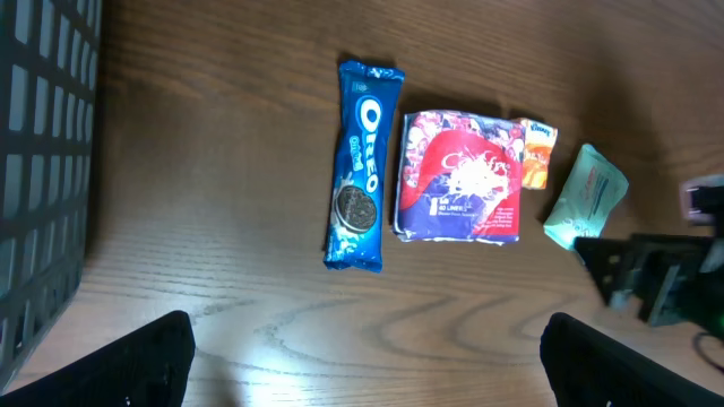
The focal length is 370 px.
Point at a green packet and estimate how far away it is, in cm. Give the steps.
Location: (596, 184)
Opposite edges: (564, 248), (608, 161)
Apparent span = sqrt((608 - 564)**2 + (248 - 161)**2) = 97 px
True span ~ 12.2 cm
Depth = focal length * true span / apparent span = 370 * 12.2 / 97 = 46.5 cm
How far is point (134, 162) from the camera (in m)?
0.31
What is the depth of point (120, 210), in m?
0.31
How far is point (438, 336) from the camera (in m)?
0.43
